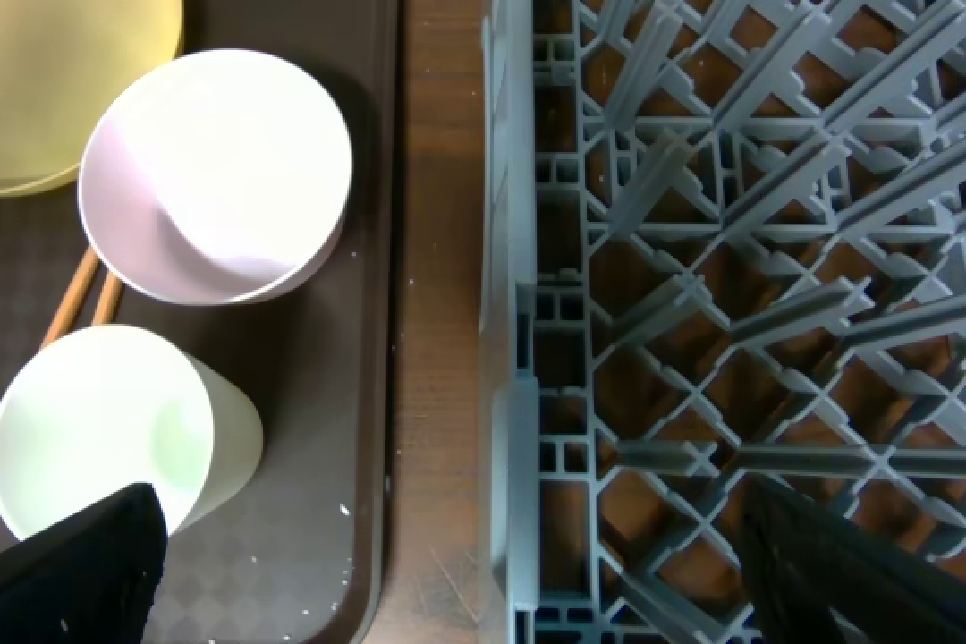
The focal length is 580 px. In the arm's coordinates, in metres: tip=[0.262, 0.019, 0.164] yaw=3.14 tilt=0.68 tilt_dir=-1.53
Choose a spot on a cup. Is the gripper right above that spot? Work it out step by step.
Cup: pixel (118, 414)
Going straight down, the gripper lands at: (453, 493)
Offset right in the image ≈ -0.130 m
Offset up in the image ≈ 0.030 m
Image right, in the arm's axes = (cos(yaw), sin(yaw)) = (cos(3.14), sin(3.14)) = (-1.000, 0.002)
Image up, in the arm's axes = (-sin(yaw), cos(yaw)) = (-0.002, -1.000)
Move = offset right × image right + offset up × image up = -0.130 × (-1.000, 0.002) + 0.030 × (-0.002, -1.000) = (0.130, -0.030) m
Goal = tip + move = (0.262, 0.019) + (0.130, -0.030) = (0.392, -0.011) m
Length of the move = √(0.130² + (-0.030)²) = 0.133 m
Lined up (within 0.02 m)? 0.133 ≥ 0.02, so no
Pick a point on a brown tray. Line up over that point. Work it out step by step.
Brown tray: pixel (271, 580)
Going straight down, the gripper lands at: (453, 493)
Offset right in the image ≈ -0.081 m
Offset up in the image ≈ -0.038 m
Image right, in the arm's axes = (cos(yaw), sin(yaw)) = (cos(3.14), sin(3.14)) = (-1.000, 0.002)
Image up, in the arm's axes = (-sin(yaw), cos(yaw)) = (-0.002, -1.000)
Move = offset right × image right + offset up × image up = -0.081 × (-1.000, 0.002) + (-0.038) × (-0.002, -1.000) = (0.081, 0.038) m
Goal = tip + move = (0.262, 0.019) + (0.081, 0.038) = (0.343, 0.057) m
Length of the move = √(0.081² + 0.038²) = 0.089 m
Lined up before moving (within 0.02 m)? 0.089 ≥ 0.02, so no
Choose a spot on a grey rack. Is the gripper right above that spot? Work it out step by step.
Grey rack: pixel (703, 188)
Going straight down, the gripper lands at: (453, 493)
Offset right in the image ≈ 0.120 m
Offset up in the image ≈ 0.140 m
Image right, in the arm's axes = (cos(yaw), sin(yaw)) = (cos(3.14), sin(3.14)) = (-1.000, 0.002)
Image up, in the arm's axes = (-sin(yaw), cos(yaw)) = (-0.002, -1.000)
Move = offset right × image right + offset up × image up = 0.120 × (-1.000, 0.002) + 0.140 × (-0.002, -1.000) = (-0.120, -0.140) m
Goal = tip + move = (0.262, 0.019) + (-0.120, -0.140) = (0.142, -0.121) m
Length of the move = √((-0.120)² + (-0.140)²) = 0.184 m
Lined up (within 0.02 m)? 0.184 ≥ 0.02, so no
